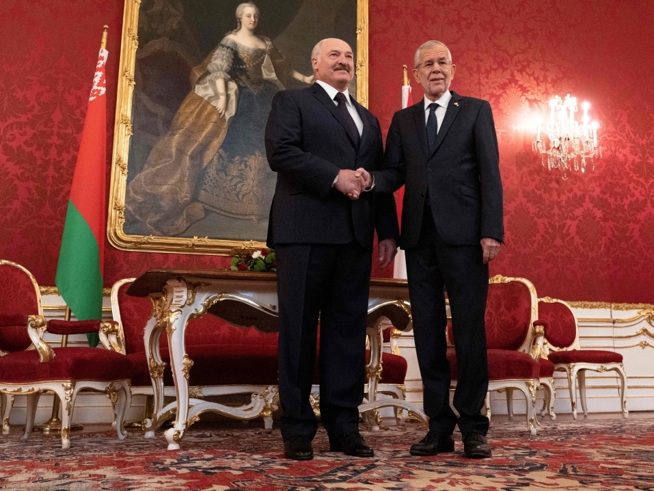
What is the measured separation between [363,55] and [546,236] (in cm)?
214

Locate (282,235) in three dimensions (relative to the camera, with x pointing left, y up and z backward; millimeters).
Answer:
(174, 39, -2536)

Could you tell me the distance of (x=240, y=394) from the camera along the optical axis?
4161 mm

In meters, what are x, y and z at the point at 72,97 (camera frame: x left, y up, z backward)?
(1.81, 1.05, -4.59)

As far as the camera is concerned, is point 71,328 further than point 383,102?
No

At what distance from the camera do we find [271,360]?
3688 millimetres

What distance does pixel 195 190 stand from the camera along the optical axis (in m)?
4.69

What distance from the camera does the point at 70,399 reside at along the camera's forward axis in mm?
3076

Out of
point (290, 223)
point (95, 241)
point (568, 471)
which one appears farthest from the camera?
point (95, 241)

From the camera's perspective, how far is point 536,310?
4296mm

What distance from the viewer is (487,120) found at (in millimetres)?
2669

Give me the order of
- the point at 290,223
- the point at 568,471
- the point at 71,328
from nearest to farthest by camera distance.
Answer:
1. the point at 568,471
2. the point at 290,223
3. the point at 71,328

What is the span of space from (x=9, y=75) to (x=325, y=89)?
2.86 m

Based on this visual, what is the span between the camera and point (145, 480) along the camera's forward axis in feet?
6.20

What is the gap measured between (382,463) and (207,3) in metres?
3.88

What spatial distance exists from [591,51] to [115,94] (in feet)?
13.5

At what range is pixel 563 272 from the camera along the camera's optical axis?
5459mm

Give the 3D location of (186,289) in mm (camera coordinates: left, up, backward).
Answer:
(604, -189, -2774)

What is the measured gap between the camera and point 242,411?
2996 mm

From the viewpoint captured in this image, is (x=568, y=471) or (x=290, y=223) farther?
(x=290, y=223)

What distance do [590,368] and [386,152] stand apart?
291cm

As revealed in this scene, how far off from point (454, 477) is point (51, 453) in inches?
66.9

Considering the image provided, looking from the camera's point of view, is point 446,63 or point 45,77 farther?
point 45,77
